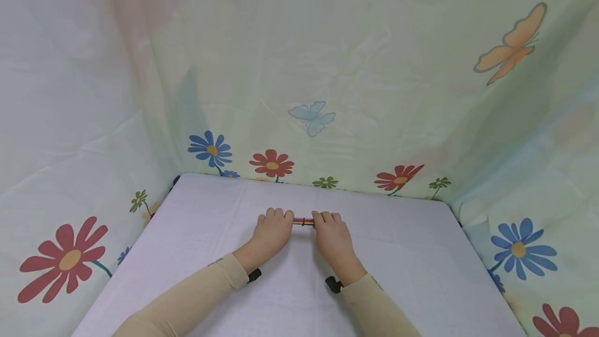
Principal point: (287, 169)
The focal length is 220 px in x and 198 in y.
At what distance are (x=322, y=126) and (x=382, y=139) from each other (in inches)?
6.73

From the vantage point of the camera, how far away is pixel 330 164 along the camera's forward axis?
0.740 metres

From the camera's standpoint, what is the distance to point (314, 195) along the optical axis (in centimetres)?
81.9

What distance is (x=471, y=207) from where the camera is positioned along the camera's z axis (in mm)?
755

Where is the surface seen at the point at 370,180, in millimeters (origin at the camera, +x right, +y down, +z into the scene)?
(287, 43, 769)

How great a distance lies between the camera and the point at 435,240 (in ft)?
2.322

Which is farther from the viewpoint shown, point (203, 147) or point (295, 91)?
point (203, 147)

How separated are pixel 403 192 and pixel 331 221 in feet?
1.419

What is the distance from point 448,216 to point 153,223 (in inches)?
39.10

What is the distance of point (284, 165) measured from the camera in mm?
752

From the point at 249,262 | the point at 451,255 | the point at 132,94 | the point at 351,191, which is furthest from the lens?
the point at 351,191

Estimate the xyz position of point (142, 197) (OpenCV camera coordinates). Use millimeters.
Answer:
(-417, 88, 637)

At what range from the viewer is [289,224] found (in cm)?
56.2

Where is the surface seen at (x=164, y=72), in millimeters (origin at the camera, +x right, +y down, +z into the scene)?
(-291, -253, 525)

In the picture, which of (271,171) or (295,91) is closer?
(295,91)

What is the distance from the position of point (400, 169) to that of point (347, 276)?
0.397 meters

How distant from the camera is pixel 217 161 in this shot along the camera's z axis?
0.780 m

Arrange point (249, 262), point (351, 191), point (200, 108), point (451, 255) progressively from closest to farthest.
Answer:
point (249, 262) < point (200, 108) < point (451, 255) < point (351, 191)

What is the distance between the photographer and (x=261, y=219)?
0.580 meters

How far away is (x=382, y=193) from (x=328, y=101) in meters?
0.473

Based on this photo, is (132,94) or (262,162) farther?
(262,162)

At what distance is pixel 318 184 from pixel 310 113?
1.132 ft

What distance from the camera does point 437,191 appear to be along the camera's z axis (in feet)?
2.701
